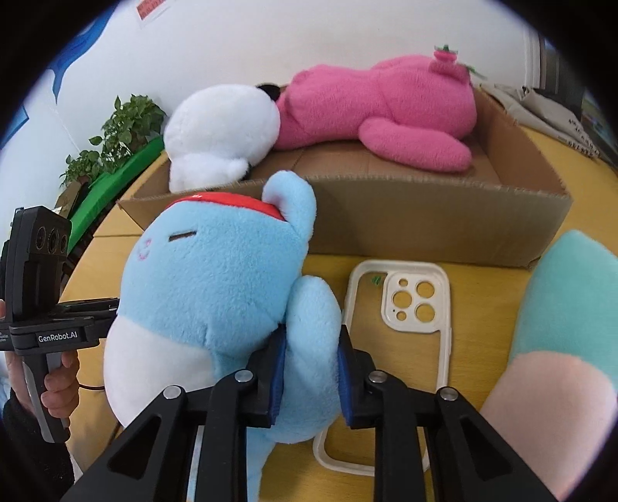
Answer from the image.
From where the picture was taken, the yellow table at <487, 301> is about 147mm away.
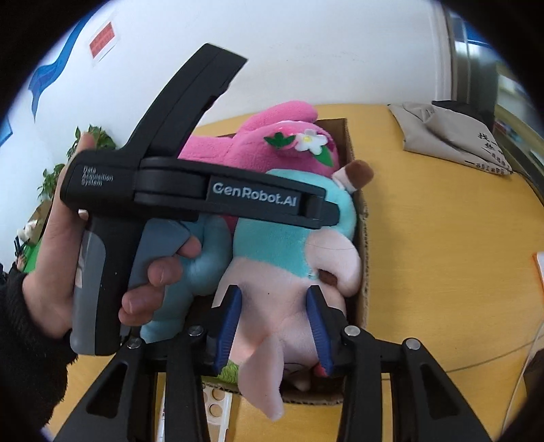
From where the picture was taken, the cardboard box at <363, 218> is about 148mm away.
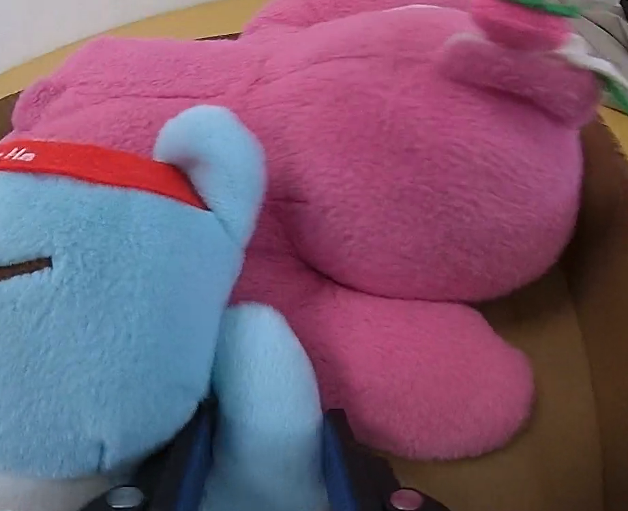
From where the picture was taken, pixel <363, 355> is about 148mm away.
